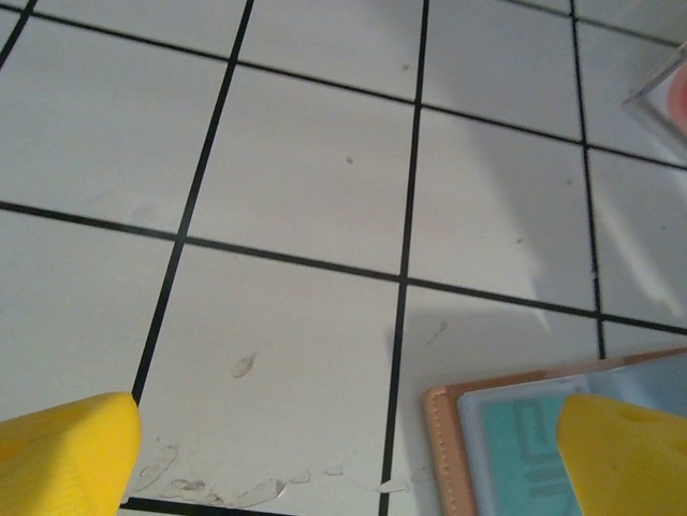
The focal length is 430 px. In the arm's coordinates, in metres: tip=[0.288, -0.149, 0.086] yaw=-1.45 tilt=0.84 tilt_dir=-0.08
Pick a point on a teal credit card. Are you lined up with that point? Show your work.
Teal credit card: at (528, 475)
Spot straight below the gripper: (304, 416)
Error right in the picture ≈ 0.091 m
Error up in the picture ≈ -0.023 m
Picture right, in the arm's axes = (cos(yaw), sin(yaw)) = (cos(-1.45), sin(-1.45)) = (0.121, -0.993)
Picture up, in the arm's axes = (-sin(yaw), cos(yaw)) = (0.993, 0.121)
Move = error right × picture right + error up × picture up = 0.091 × (0.121, -0.993) + (-0.023) × (0.993, 0.121) = (-0.012, -0.093) m
Goal = tip + move = (0.288, -0.149) + (-0.012, -0.093) = (0.276, -0.242) m
Distance to move = √((-0.012)² + (-0.093)²) = 0.094 m
Lined up (within 0.02 m)? 0.094 ≥ 0.02, so no
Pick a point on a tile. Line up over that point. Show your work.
Tile: at (306, 180)
Spot straight below the gripper: (304, 416)
Error right in the picture ≈ -0.002 m
Error up in the picture ≈ 0.106 m
Picture right, in the arm's axes = (cos(yaw), sin(yaw)) = (cos(-1.45), sin(-1.45)) = (0.121, -0.993)
Picture up, in the arm's axes = (-sin(yaw), cos(yaw)) = (0.993, 0.121)
Move = error right × picture right + error up × picture up = -0.002 × (0.121, -0.993) + 0.106 × (0.993, 0.121) = (0.105, 0.015) m
Goal = tip + move = (0.288, -0.149) + (0.105, 0.015) = (0.393, -0.134) m
Distance to move = √(0.105² + 0.015²) = 0.106 m
Lined up already (within 0.02 m)? 0.106 ≥ 0.02, so no
